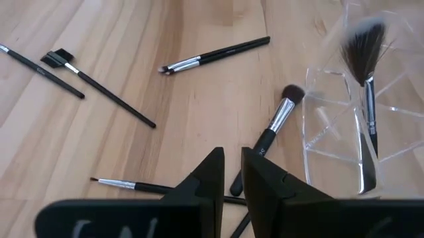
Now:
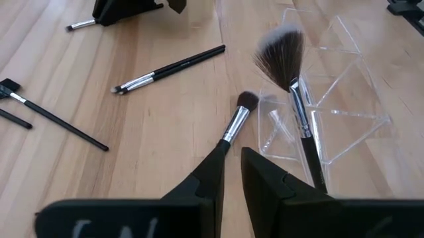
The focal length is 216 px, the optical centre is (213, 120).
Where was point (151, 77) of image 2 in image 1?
[197, 60]
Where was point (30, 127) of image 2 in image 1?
[83, 97]
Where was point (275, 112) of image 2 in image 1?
[321, 108]
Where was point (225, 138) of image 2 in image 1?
[271, 128]
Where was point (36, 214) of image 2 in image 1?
[89, 179]
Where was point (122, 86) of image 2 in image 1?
[168, 67]
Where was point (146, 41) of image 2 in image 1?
[192, 25]
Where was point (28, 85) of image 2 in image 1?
[80, 56]
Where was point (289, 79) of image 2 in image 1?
[366, 73]
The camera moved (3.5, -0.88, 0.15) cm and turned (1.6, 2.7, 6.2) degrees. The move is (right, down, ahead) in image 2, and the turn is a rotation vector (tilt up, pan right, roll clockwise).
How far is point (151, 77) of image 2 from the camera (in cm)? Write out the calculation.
Match in image 1: (197, 60)
Lens distortion: small
With the camera's turn undone = (197, 60) rotated by (-1.6, -2.7, -6.2) degrees = (181, 69)
Disparity in x = 181 − 151 = 30 px
Pixels from centre = 181 − 213 = -32 px
Depth = (focal length × move right − pixels from centre × move ahead) ÷ disparity = (216 × 3.5 − (-32) × 0.15) ÷ 30 = (756 − (-4.8)) ÷ 30 = 760.8 ÷ 30 = 25.4 cm
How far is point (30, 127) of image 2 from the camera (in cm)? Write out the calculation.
Match in image 1: (83, 97)
Lens distortion: small
With the camera's turn undone = (83, 97) rotated by (-1.6, -2.7, -6.2) degrees = (68, 118)
Disparity in x = 68 − 30 = 38 px
Pixels from centre = 68 − 213 = -145 px
Depth = (focal length × move right − pixels from centre × move ahead) ÷ disparity = (216 × 3.5 − (-145) × 0.15) ÷ 38 = (756 − (-21.75)) ÷ 38 = 777.75 ÷ 38 = 20.5 cm
